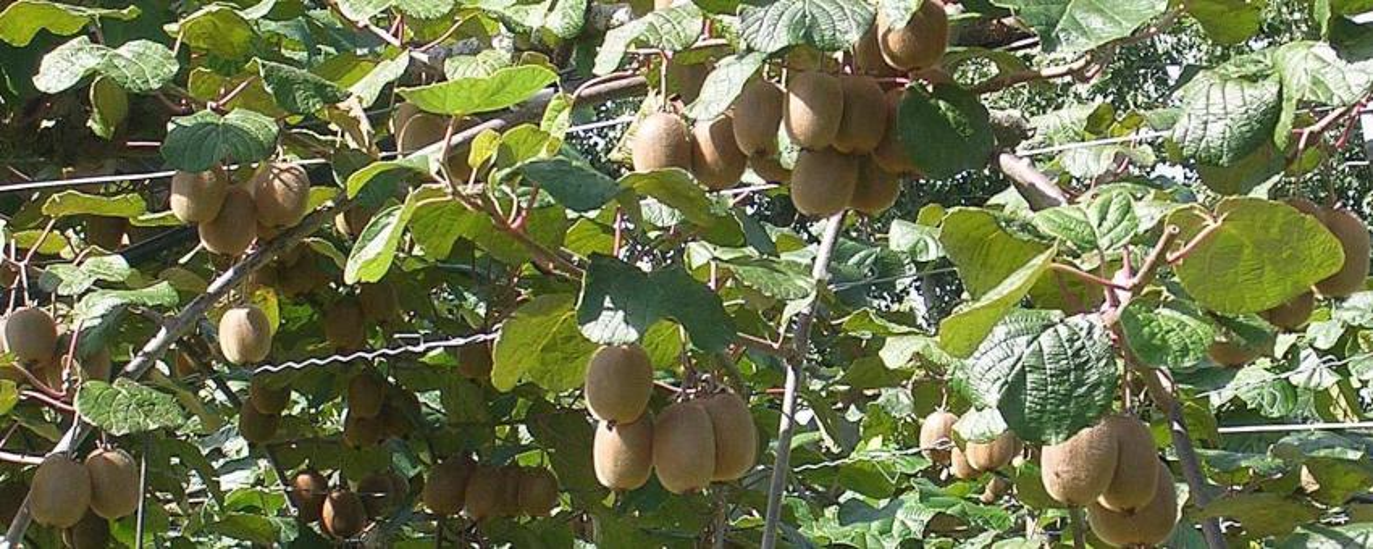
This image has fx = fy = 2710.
### who is bigger, the brown fuzzy kiwi at (1129,464) or the cluster of kiwi fruit at (667,435)?
The cluster of kiwi fruit

### how big is the green leaf at (1254,255) lengthwise
0.11 metres

